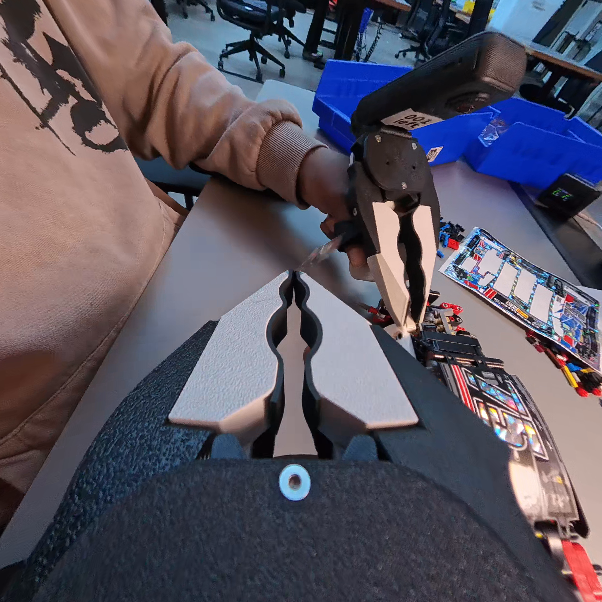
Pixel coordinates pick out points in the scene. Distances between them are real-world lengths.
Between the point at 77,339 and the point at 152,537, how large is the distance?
19.0cm

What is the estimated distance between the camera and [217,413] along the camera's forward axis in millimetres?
65

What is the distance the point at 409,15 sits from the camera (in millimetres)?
4576

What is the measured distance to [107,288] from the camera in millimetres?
197

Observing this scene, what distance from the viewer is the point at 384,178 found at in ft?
0.681

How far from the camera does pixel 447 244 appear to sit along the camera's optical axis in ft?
1.279

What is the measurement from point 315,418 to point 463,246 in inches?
16.23

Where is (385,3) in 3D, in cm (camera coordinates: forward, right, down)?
(199.5, 63.9, -226.2)

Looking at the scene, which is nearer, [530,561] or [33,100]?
[530,561]

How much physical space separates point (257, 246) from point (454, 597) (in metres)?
0.296

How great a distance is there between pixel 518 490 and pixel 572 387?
220 millimetres

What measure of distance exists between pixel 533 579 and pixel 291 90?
0.797 metres

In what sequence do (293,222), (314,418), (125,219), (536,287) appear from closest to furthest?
(314,418) → (125,219) → (293,222) → (536,287)

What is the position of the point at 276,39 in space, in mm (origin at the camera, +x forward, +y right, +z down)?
(3276, -317, -3286)

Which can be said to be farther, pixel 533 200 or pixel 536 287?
pixel 533 200

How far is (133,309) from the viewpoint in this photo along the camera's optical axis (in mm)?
227

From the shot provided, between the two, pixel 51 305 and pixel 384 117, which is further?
pixel 384 117

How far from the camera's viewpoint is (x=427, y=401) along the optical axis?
6.9 cm

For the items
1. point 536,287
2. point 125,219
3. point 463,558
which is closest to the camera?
point 463,558

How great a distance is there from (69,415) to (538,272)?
579 mm

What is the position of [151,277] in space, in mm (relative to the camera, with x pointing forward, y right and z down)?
(248, -143, -22)

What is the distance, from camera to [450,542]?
4.3 centimetres

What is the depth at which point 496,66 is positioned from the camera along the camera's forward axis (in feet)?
0.464
